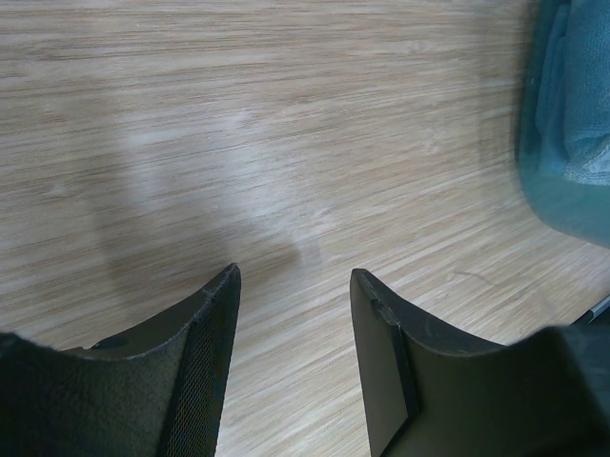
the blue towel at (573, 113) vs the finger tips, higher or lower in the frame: higher
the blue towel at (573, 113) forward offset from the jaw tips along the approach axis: 102 millimeters
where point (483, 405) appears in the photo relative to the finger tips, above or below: below
